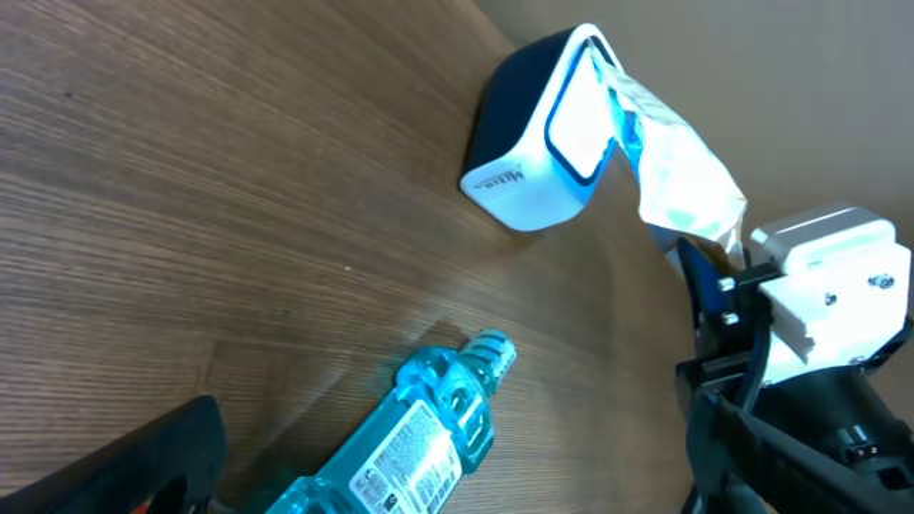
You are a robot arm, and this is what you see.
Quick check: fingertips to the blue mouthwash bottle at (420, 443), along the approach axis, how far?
9.8 cm
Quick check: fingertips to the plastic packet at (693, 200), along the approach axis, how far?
12.1 cm
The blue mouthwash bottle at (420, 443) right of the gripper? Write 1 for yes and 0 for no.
0
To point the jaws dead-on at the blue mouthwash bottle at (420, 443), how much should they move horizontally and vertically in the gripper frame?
left: 1.8 cm, down: 11.5 cm
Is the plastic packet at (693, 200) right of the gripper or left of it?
right
